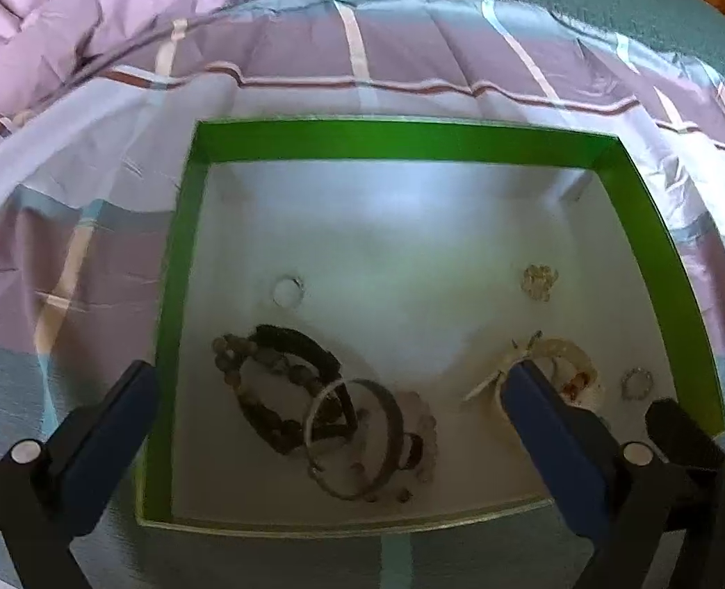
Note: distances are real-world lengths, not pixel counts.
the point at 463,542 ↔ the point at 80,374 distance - 22.8 centimeters
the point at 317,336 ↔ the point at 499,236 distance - 14.0 centimeters
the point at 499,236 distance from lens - 28.0 centimeters
